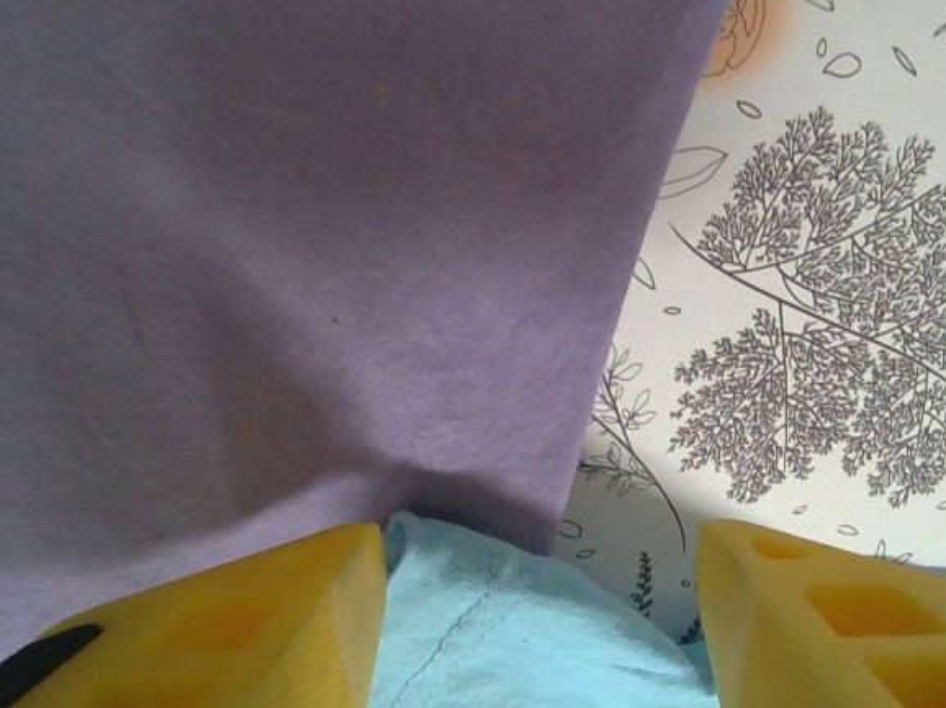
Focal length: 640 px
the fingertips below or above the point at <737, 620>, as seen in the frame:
above
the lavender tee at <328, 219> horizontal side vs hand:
left
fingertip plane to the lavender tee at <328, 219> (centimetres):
1.4
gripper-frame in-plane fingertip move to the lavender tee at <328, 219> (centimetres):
2.9 left and 4.6 up
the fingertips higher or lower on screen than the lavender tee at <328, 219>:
lower
